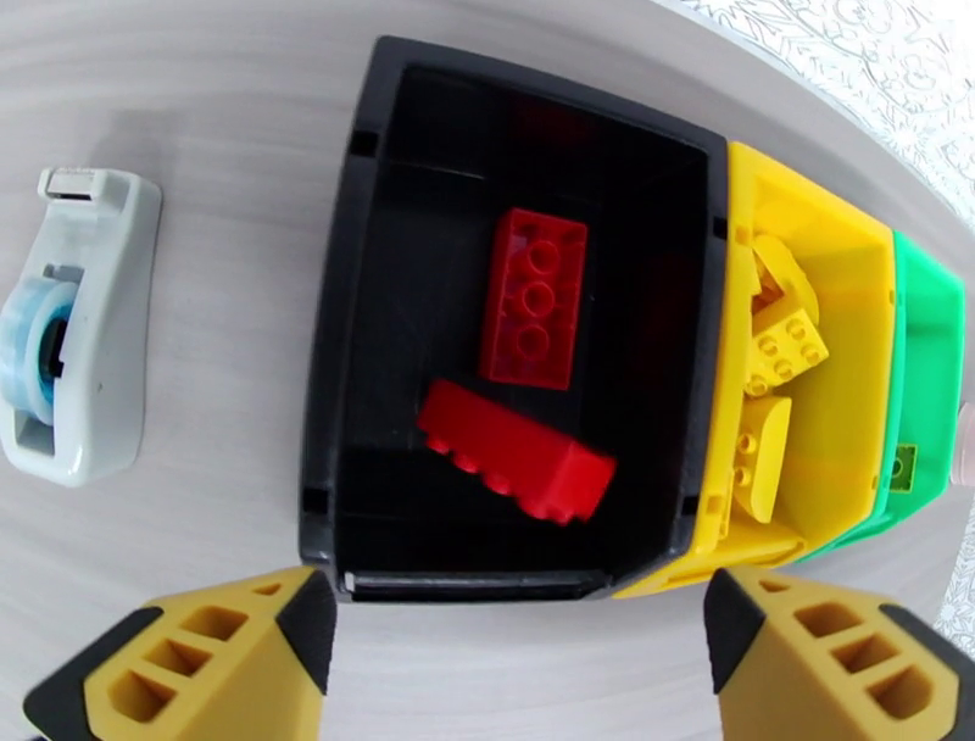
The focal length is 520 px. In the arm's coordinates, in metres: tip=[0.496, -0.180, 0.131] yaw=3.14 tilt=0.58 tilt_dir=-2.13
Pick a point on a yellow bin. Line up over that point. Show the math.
Yellow bin: at (845, 248)
Where the gripper would land: (411, 485)
Offset right in the picture ≈ 0.188 m
Offset up in the picture ≈ 0.104 m
Picture right, in the arm's axes = (cos(yaw), sin(yaw)) = (cos(3.14), sin(3.14)) = (-1.000, 0.002)
Picture up, in the arm's axes = (-sin(yaw), cos(yaw)) = (-0.002, -1.000)
Move = offset right × picture right + offset up × picture up = 0.188 × (-1.000, 0.002) + 0.104 × (-0.002, -1.000) = (-0.188, -0.104) m
Target = tip + move = (0.496, -0.180) + (-0.188, -0.104) = (0.308, -0.284) m
Length of the move = √((-0.188)² + (-0.104)²) = 0.215 m
Lined up before the move (within 0.02 m)? 0.215 ≥ 0.02, so no
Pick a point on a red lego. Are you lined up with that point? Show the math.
Red lego: at (540, 250)
Where the gripper would land: (411, 485)
Offset right in the picture ≈ 0.046 m
Offset up in the picture ≈ 0.092 m
Picture right, in the arm's axes = (cos(yaw), sin(yaw)) = (cos(3.14), sin(3.14)) = (-1.000, 0.002)
Picture up, in the arm's axes = (-sin(yaw), cos(yaw)) = (-0.002, -1.000)
Move = offset right × picture right + offset up × picture up = 0.046 × (-1.000, 0.002) + 0.092 × (-0.002, -1.000) = (-0.046, -0.092) m
Target = tip + move = (0.496, -0.180) + (-0.046, -0.092) = (0.450, -0.272) m
Length of the move = √((-0.046)² + (-0.092)²) = 0.103 m
Lined up (within 0.02 m)? 0.103 ≥ 0.02, so no
